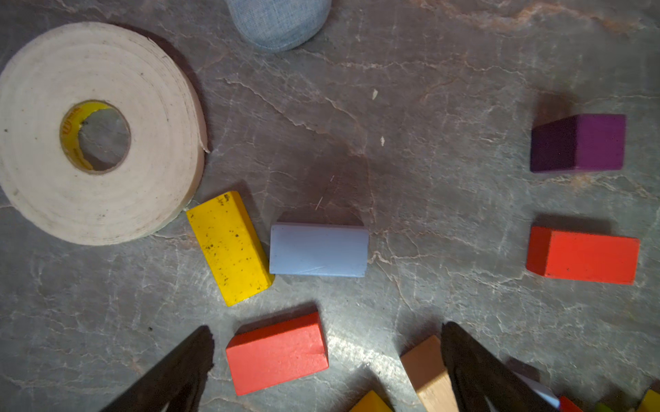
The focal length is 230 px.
Prompt: Sharing only one half of the picture, left or right, which half would mostly leave out the tape roll?
Response: Right.

Prompt: Would someone who claims the tape roll lies left of the image centre be mistaken?
Response: No.

Prompt: Turn the image a quarter turn anticlockwise: which of the tape roll or the longer blue block at (310, 249) is then nearer the right-hand edge?
Response: The longer blue block.

